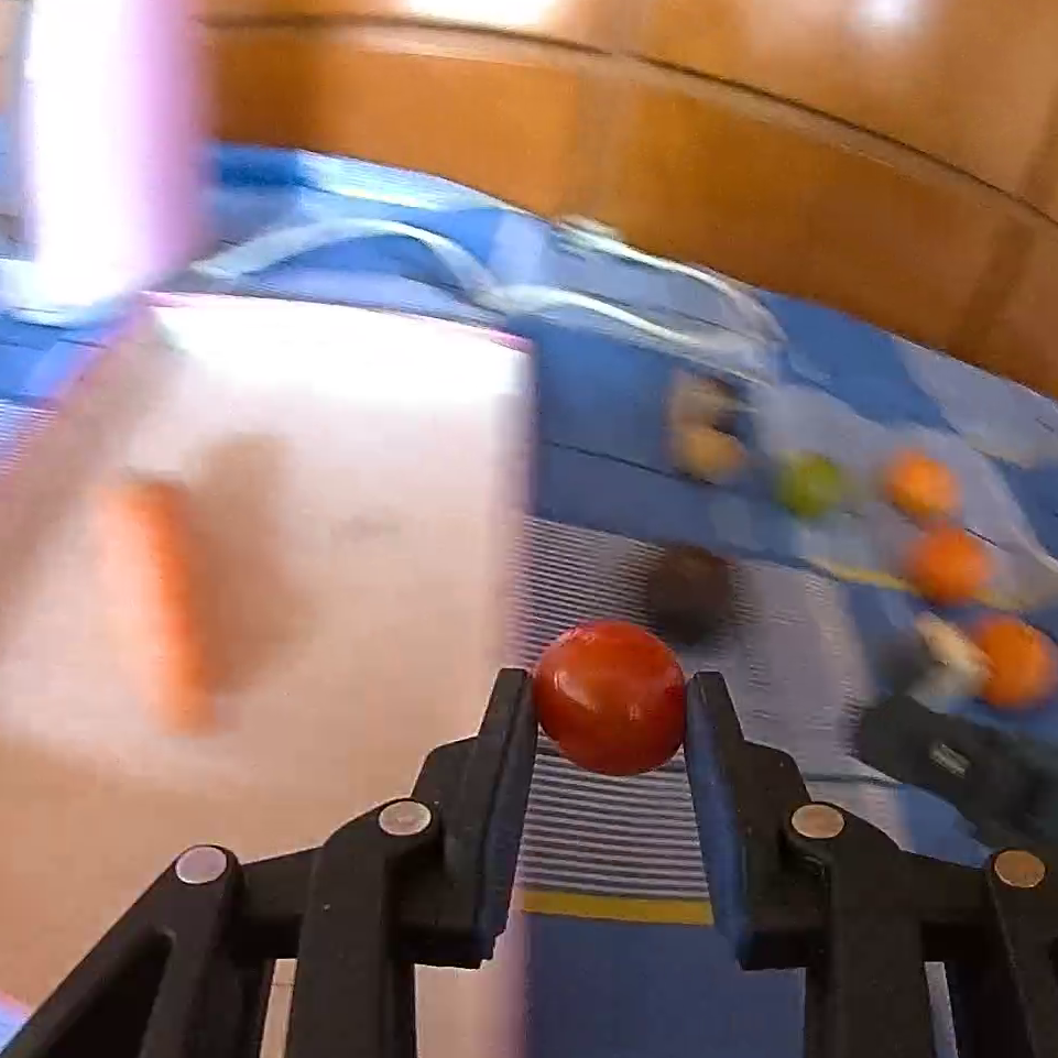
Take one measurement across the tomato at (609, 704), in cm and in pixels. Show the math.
Real size ≈ 2.8 cm
Edge pixels: (609, 621), (609, 774)
Apparent size = 774 − 621 = 153 px
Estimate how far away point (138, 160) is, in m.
0.262
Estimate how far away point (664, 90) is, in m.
0.435
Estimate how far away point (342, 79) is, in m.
0.410
